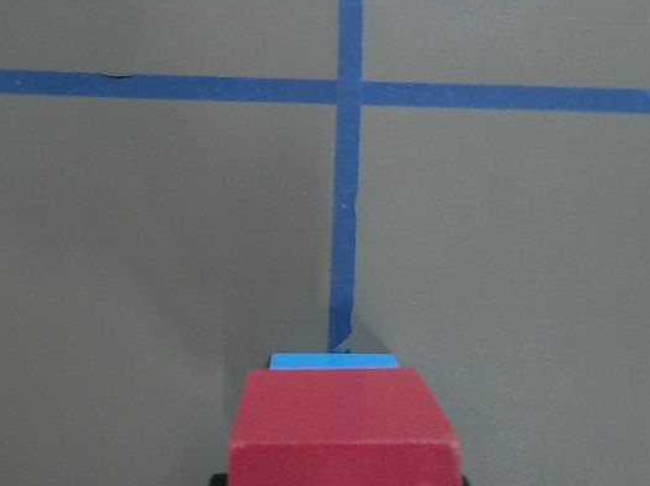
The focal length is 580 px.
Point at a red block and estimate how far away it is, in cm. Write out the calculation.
Location: (312, 426)
Opposite edges: (233, 426), (452, 426)
Size in pixels = 452 - 233 = 219 px
Physical size: about 5.1 cm
Depth = focal length * physical size / size in pixels = 580 * 5.1 / 219 = 13.5 cm
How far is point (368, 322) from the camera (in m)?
0.240
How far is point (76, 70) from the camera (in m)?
0.240
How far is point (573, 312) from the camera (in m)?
0.239
